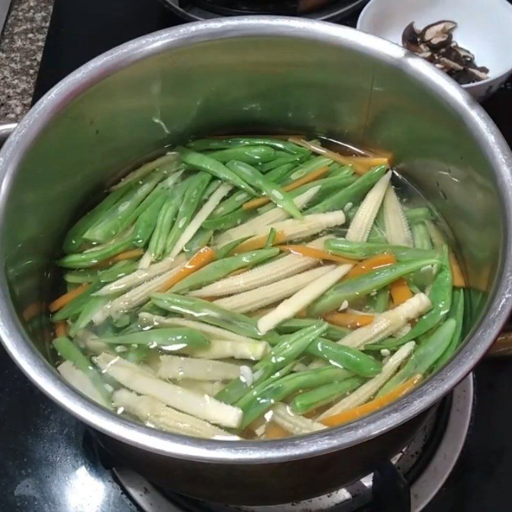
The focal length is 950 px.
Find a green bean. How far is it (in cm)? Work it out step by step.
Location: (364, 285)
Opposite edges: (308, 309), (433, 258)
Size in pixels = √((433 − 308)² + (309 − 258)²) = 135 px
Actual size ≈ 6.8 cm
Distance from the camera = focal length × actual size / size in pixels = 950 × 6.8 / 135 = 47.9 cm
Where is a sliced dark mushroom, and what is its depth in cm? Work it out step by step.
Location: (437, 29)
Opposite edges: (420, 36), (456, 23)
Size in pixels = √((456 − 420)² + (36 − 23)²) = 38 px
Actual size ≈ 2.4 cm
Distance from the camera = focal length × actual size / size in pixels = 950 × 2.4 / 38 = 60.0 cm
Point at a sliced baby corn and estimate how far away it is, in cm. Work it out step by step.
Location: (168, 392)
Opposite edges: (93, 359), (240, 423)
Size in pixels = √((240 − 93)² + (423 − 359)²) = 160 px
Actual size ≈ 7.5 cm
Distance from the camera = focal length × actual size / size in pixels = 950 × 7.5 / 160 = 44.5 cm
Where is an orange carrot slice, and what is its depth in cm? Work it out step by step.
Location: (344, 160)
Opposite edges: (288, 139), (388, 165)
Size in pixels = √((388 − 288)² + (165 − 139)²) = 103 px
Actual size ≈ 5.8 cm
Distance from the camera = focal length × actual size / size in pixels = 950 × 5.8 / 103 = 53.5 cm
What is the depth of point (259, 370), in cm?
44.8
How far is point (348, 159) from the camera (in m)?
0.54
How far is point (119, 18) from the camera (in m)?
0.62
